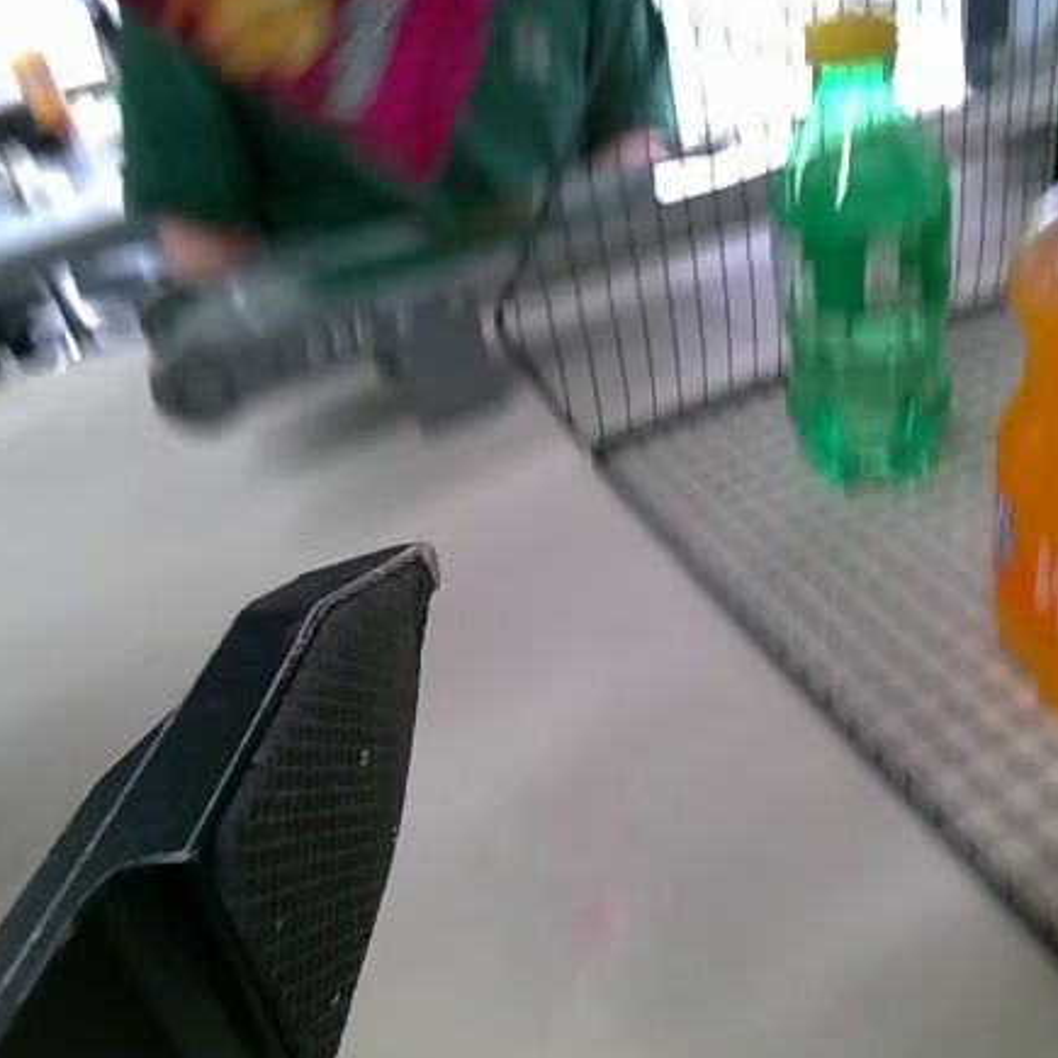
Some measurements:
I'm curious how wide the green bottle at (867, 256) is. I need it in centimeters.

6.4 cm

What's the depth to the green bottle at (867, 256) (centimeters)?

33.8 cm

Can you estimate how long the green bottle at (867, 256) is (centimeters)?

16.8 cm

